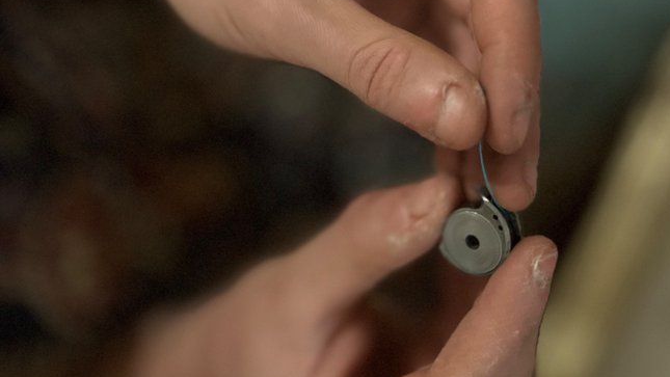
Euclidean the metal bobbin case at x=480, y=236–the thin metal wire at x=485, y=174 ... 1.8 cm.
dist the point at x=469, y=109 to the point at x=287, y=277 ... 12.9 cm.
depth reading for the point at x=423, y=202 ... 46.5 cm.
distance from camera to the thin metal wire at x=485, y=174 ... 44.5 cm.
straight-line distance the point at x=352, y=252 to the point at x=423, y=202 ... 3.8 cm.
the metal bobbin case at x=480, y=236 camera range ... 44.5 cm.
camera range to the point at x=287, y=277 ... 51.8 cm.
